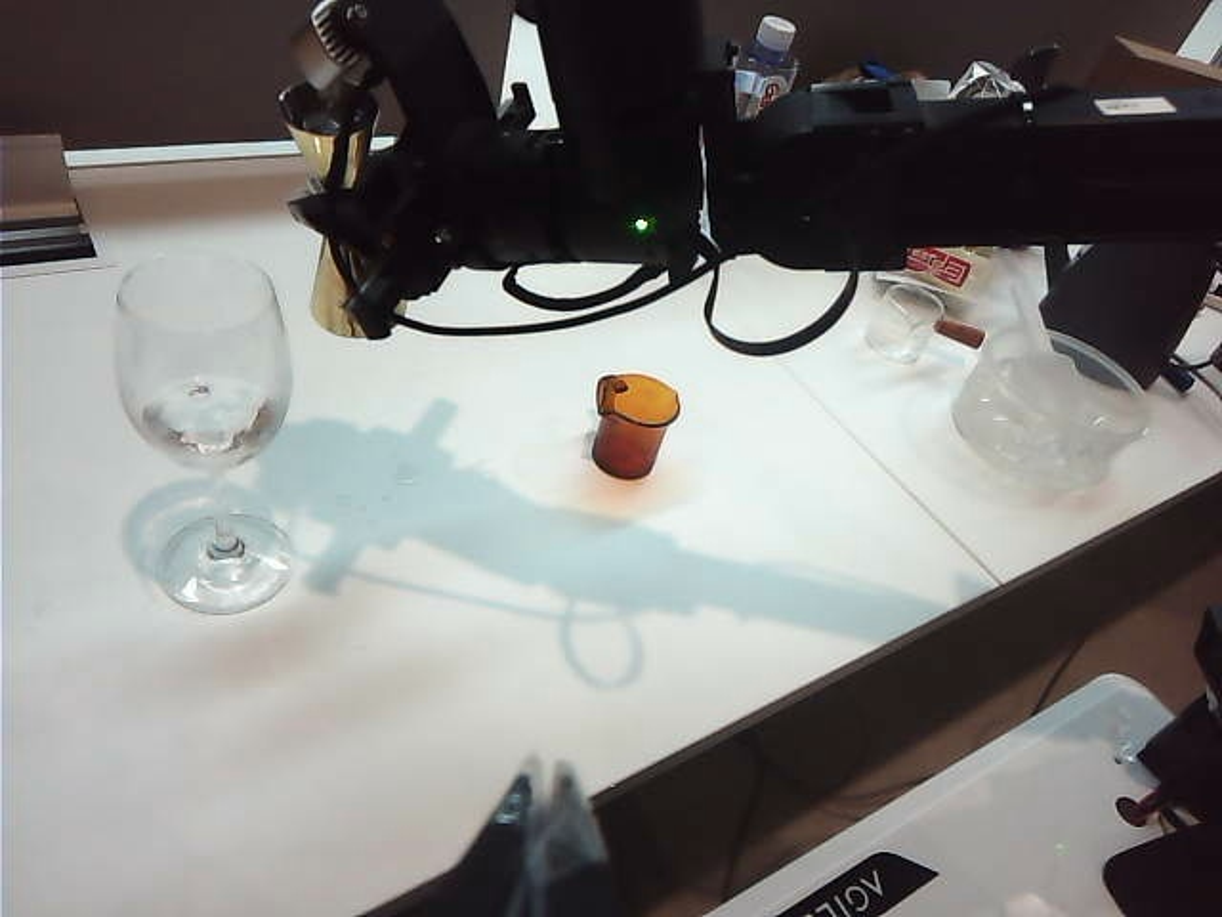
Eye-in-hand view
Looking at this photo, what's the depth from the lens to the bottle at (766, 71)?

80.4 centimetres

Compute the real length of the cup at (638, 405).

7.9 centimetres

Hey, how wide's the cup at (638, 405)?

4.9 centimetres

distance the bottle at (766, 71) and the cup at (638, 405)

37.1 centimetres

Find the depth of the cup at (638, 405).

65.5 centimetres

